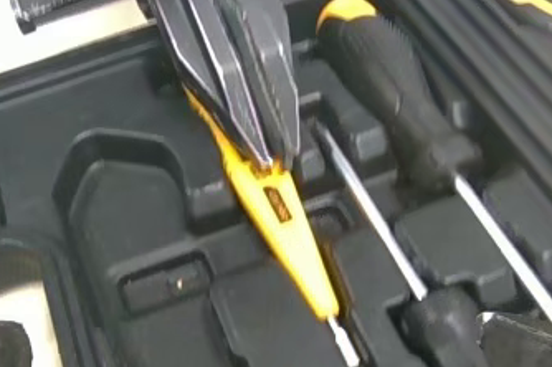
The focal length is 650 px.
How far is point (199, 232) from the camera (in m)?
0.20
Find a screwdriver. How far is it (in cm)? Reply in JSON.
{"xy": [369, 52], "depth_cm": 20.6}
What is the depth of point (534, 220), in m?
0.18
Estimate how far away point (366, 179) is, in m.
0.20
